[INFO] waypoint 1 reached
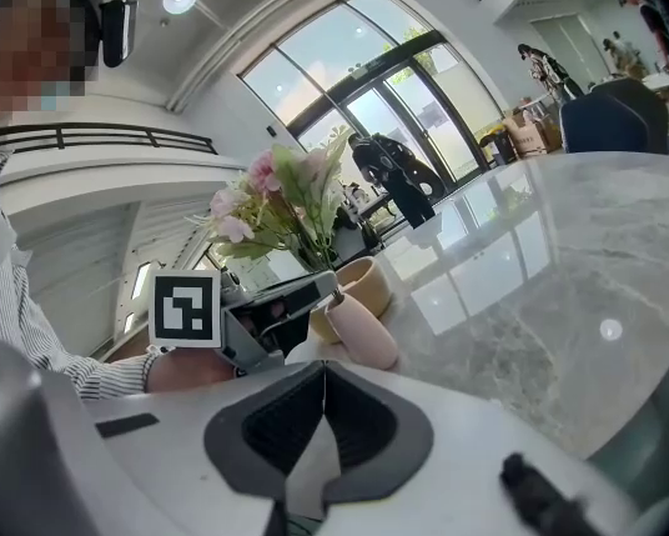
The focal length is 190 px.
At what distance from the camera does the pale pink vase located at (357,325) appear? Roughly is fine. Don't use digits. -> Two hundred forty millimetres
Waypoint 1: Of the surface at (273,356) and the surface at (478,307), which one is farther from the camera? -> The surface at (478,307)
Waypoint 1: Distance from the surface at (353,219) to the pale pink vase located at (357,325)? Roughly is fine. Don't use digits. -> Two thousand eight hundred ninety-four millimetres
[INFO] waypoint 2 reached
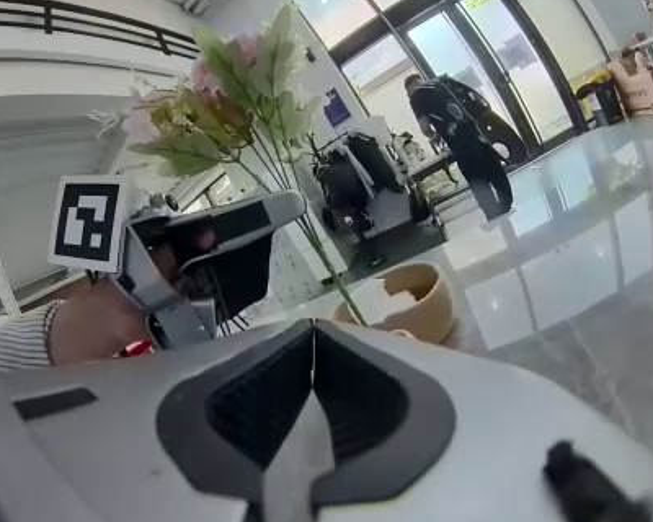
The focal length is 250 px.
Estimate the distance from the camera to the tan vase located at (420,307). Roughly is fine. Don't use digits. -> Three hundred fifty-one millimetres
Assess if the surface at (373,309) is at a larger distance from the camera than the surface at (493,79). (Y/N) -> N
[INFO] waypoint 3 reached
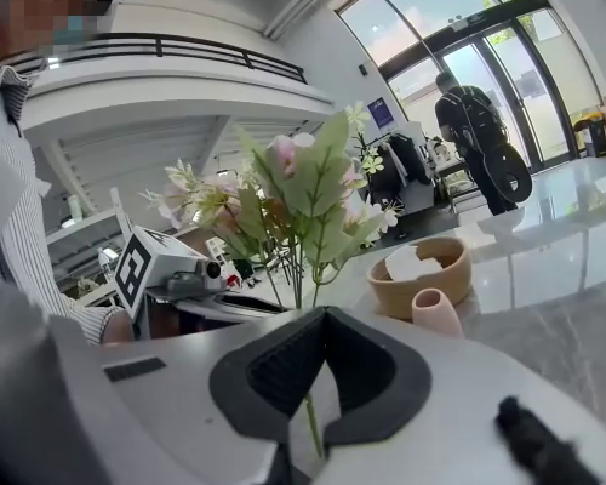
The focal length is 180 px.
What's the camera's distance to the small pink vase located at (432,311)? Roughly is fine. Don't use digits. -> One hundred seventy-three millimetres
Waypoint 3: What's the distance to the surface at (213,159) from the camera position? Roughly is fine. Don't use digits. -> Two thousand nine hundred thirty-eight millimetres
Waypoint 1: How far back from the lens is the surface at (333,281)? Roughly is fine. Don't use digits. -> One hundred ninety-seven millimetres
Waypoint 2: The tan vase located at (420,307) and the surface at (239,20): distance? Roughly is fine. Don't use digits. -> Four thousand six hundred seventy-five millimetres
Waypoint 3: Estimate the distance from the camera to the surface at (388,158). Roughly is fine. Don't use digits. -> Two thousand three hundred twenty-seven millimetres
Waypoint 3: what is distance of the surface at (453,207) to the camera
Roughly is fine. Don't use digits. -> Two thousand forty-seven millimetres
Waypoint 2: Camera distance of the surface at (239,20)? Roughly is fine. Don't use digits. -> Two thousand five hundred seventy-eight millimetres
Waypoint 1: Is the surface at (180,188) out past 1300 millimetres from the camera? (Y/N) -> Y
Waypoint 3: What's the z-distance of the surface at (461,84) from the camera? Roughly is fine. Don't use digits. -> One thousand six hundred thirty-five millimetres
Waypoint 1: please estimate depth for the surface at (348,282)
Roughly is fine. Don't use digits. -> Four hundred eighty-two millimetres
